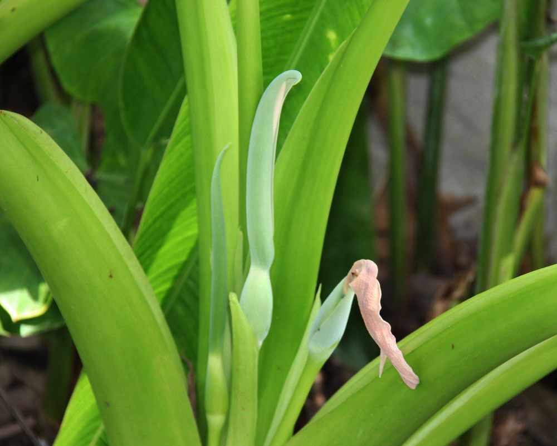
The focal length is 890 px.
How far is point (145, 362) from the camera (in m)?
0.68
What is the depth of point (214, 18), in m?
0.70
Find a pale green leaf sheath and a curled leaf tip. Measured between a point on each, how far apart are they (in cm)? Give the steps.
Pale green leaf sheath: pixel (262, 203), depth ≈ 66.6 cm
Curled leaf tip: pixel (375, 321), depth ≈ 64.3 cm
Gap across the image ≈ 11.8 cm
Depth gap = 66.6 - 64.3 = 2.3 cm
Total distance = √(gap across the image² + depth gap²) = √(11.8² + 2.3²) = 12.0 cm
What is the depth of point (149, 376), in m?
0.68
